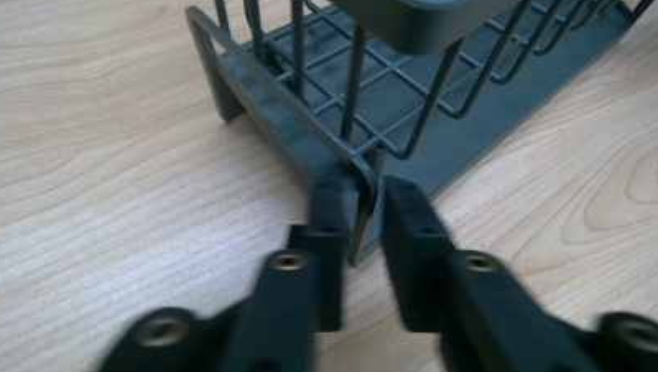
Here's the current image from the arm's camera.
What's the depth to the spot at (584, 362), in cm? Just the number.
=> 4.7
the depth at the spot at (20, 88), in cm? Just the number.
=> 17.3
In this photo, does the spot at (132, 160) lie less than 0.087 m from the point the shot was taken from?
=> no
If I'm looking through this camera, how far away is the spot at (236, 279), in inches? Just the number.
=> 5.3
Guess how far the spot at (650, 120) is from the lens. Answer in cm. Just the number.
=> 18.6
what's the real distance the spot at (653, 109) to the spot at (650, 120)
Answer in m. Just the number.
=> 0.010
